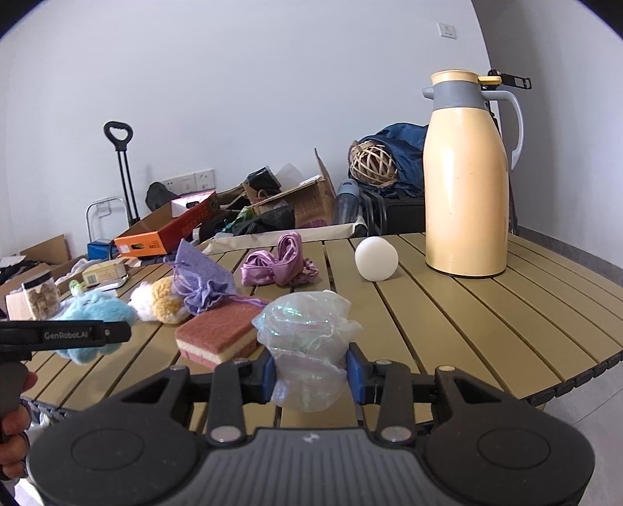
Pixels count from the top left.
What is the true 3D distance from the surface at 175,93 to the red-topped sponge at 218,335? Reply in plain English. Roughly 1291 mm.
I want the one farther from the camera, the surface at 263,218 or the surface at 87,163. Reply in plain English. The surface at 87,163 is the more distant one.
